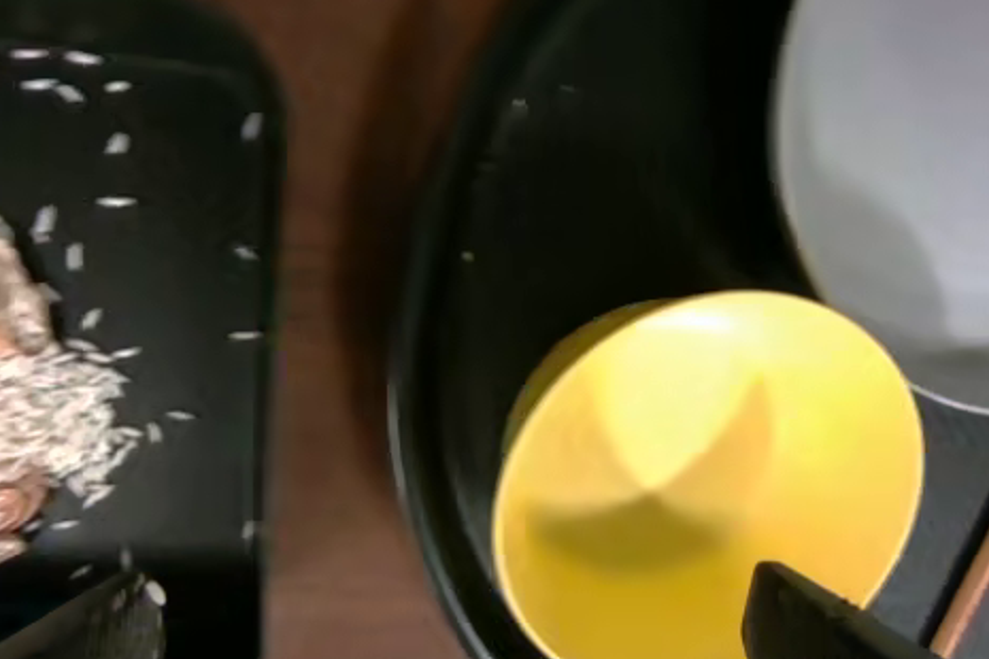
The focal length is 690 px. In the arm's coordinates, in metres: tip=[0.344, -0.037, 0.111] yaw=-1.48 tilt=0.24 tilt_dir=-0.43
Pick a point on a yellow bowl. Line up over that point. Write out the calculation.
Yellow bowl: pixel (715, 443)
Where the gripper would land: (410, 389)
Error right in the image ≈ 0.100 m
Error up in the image ≈ -0.025 m
Image right, in the arm's axes = (cos(yaw), sin(yaw)) = (cos(-1.48), sin(-1.48)) = (0.091, -0.996)
Image up, in the arm's axes = (-sin(yaw), cos(yaw)) = (0.996, 0.091)
Move = error right * image right + error up * image up = 0.100 * (0.091, -0.996) + (-0.025) * (0.996, 0.091) = (-0.016, -0.102) m
Target = tip + move = (0.344, -0.037) + (-0.016, -0.102) = (0.328, -0.139) m
Distance to move = sqrt((-0.016)^2 + (-0.102)^2) = 0.103 m
Lined up before moving (within 0.02 m)? 0.103 >= 0.02, so no
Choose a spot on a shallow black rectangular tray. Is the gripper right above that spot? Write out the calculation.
Shallow black rectangular tray: pixel (181, 288)
Where the gripper would land: (410, 389)
Error right in the image ≈ -0.064 m
Error up in the image ≈ 0.027 m
Image right, in the arm's axes = (cos(yaw), sin(yaw)) = (cos(-1.48), sin(-1.48)) = (0.091, -0.996)
Image up, in the arm's axes = (-sin(yaw), cos(yaw)) = (0.996, 0.091)
Move = error right * image right + error up * image up = -0.064 * (0.091, -0.996) + 0.027 * (0.996, 0.091) = (0.021, 0.066) m
Target = tip + move = (0.344, -0.037) + (0.021, 0.066) = (0.365, 0.029) m
Distance to move = sqrt(0.021^2 + 0.066^2) = 0.069 m
Lined up (within 0.02 m)? 0.069 >= 0.02, so no
